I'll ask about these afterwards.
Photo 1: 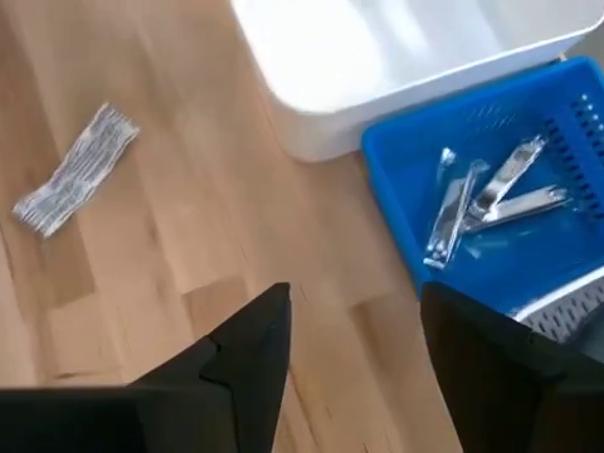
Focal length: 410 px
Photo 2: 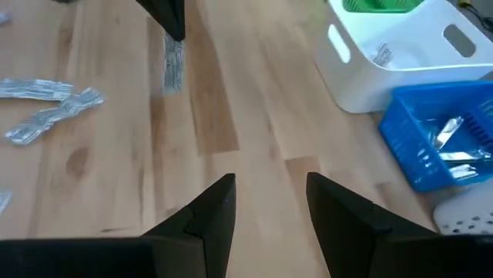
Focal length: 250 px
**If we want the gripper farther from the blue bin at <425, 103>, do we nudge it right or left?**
Left.

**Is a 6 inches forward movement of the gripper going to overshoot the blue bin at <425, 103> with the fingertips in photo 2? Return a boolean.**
False

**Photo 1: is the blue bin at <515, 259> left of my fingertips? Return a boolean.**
False

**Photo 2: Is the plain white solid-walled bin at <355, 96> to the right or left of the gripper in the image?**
Right.

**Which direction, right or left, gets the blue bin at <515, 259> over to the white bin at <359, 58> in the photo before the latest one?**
Left.

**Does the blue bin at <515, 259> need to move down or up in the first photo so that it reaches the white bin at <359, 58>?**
Up.

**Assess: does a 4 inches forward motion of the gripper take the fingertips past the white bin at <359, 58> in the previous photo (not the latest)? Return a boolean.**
False

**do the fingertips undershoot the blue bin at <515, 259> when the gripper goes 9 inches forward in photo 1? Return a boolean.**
False

